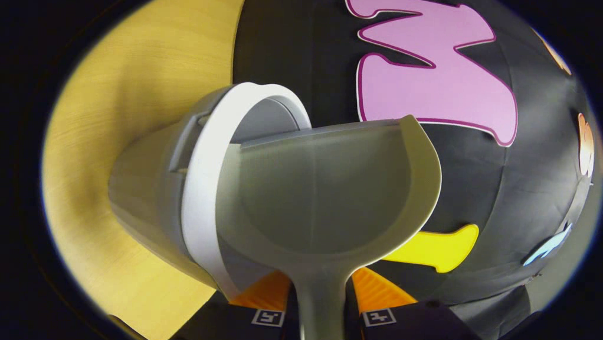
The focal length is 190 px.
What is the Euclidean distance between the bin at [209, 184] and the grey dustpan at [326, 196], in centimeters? 11
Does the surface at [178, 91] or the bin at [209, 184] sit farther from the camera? surface at [178, 91]
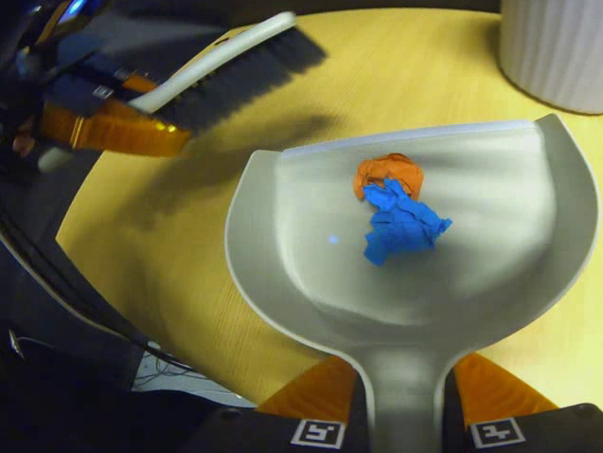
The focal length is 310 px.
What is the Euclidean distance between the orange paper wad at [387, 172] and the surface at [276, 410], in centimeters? 15
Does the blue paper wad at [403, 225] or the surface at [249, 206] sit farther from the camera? surface at [249, 206]
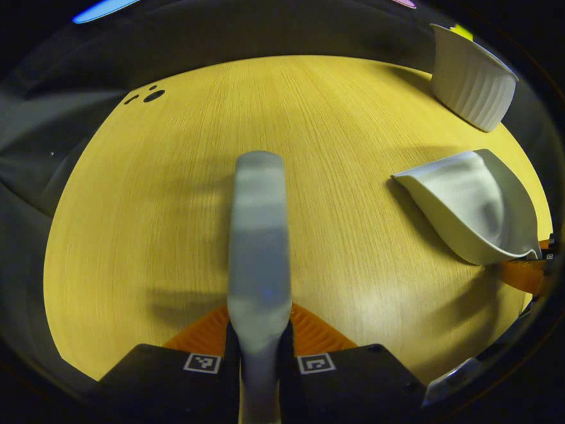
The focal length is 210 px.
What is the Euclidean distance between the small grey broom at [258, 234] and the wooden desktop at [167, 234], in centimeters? 11
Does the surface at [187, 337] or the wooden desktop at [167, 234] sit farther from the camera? wooden desktop at [167, 234]
